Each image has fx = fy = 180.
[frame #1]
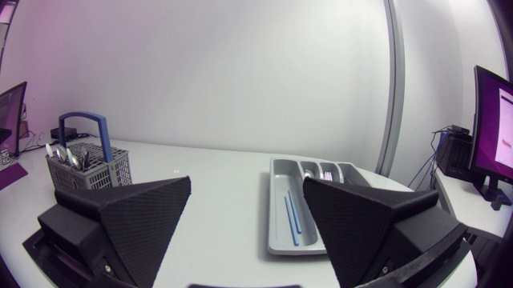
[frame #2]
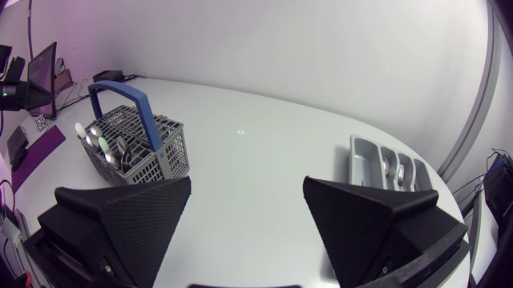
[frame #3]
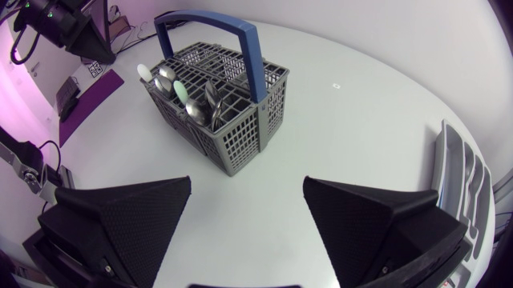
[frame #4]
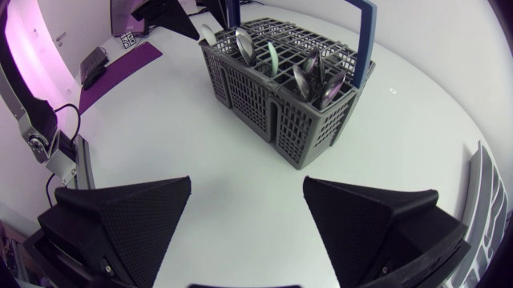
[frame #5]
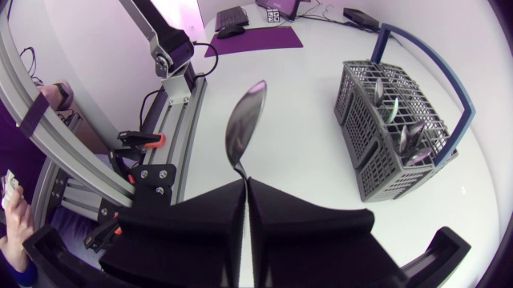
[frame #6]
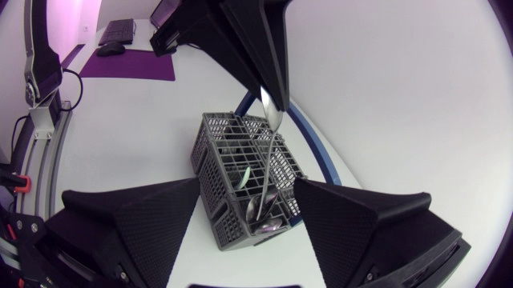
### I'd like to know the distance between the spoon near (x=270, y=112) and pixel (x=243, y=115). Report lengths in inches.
8.7

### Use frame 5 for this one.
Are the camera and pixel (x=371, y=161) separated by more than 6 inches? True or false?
True

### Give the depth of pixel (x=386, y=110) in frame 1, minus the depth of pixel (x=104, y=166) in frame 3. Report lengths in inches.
17.6

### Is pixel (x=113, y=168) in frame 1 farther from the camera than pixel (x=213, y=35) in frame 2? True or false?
False

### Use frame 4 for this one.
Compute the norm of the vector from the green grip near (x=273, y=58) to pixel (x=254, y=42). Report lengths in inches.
3.8

